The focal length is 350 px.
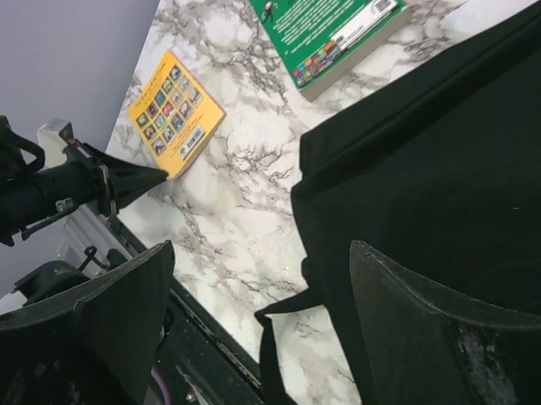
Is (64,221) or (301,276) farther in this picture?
(64,221)

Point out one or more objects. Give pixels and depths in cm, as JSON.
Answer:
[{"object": "yellow book", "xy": [175, 110], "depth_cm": 53.4}, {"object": "student bag", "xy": [447, 167], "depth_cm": 23.0}, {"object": "green book", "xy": [328, 27], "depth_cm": 36.5}]

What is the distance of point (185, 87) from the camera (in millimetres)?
531

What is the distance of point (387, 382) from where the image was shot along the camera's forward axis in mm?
101

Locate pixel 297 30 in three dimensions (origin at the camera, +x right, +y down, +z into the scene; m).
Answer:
(0.031, -0.195, 0.388)

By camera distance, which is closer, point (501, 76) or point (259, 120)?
point (501, 76)

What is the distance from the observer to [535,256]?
0.20 m

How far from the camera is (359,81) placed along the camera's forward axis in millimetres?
360

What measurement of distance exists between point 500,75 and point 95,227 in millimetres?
658

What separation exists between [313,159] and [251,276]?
17.5 centimetres

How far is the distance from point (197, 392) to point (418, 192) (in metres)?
0.38

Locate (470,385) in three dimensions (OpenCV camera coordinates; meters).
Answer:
(0.036, 0.033, 0.060)

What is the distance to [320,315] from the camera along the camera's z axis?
35.4 centimetres

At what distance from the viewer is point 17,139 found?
1.245 ft

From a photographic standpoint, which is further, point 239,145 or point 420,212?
point 239,145

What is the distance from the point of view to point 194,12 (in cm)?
54.6

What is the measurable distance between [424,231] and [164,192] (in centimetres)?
40.6

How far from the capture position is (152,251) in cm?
13.3
